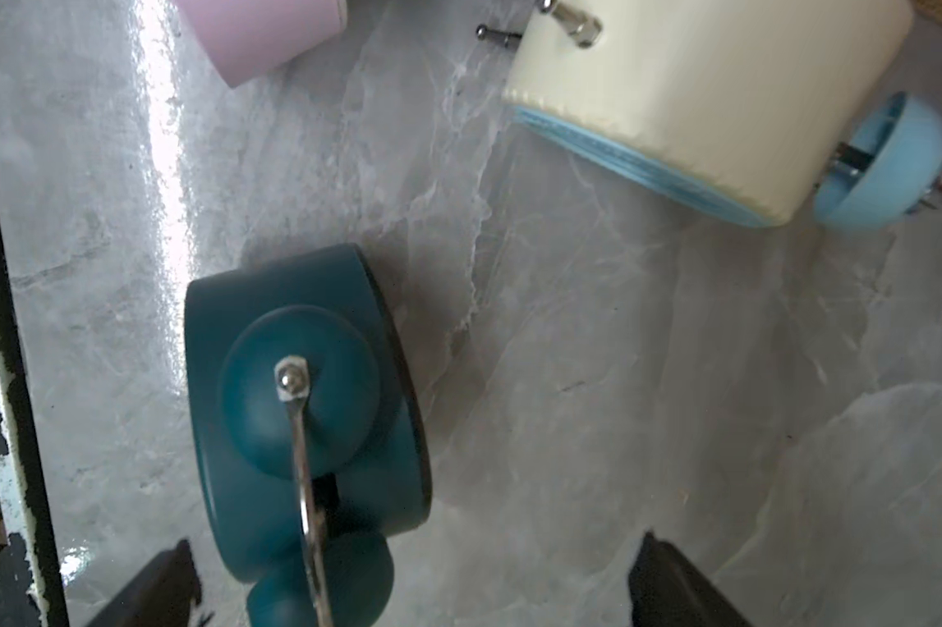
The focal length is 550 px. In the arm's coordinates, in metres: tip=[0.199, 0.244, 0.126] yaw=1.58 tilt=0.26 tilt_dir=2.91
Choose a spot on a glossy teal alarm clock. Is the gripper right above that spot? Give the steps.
Glossy teal alarm clock: at (309, 437)
Going straight down, the gripper lands at: (393, 449)
Error right in the image ≈ -0.019 m
Error up in the image ≈ 0.012 m
Image right, in the arm's axes = (cos(yaw), sin(yaw)) = (cos(1.58), sin(1.58)) = (-0.009, 1.000)
Image up, in the arm's axes = (-sin(yaw), cos(yaw)) = (-1.000, -0.009)
Move = error right * image right + error up * image up = -0.019 * (-0.009, 1.000) + 0.012 * (-1.000, -0.009) = (-0.012, -0.019) m
Goal = tip + move = (0.199, 0.244) + (-0.012, -0.019) = (0.187, 0.225) m
Distance to move = sqrt((-0.012)^2 + (-0.019)^2) = 0.022 m
Lined up (within 0.02 m)? 0.022 >= 0.02, so no
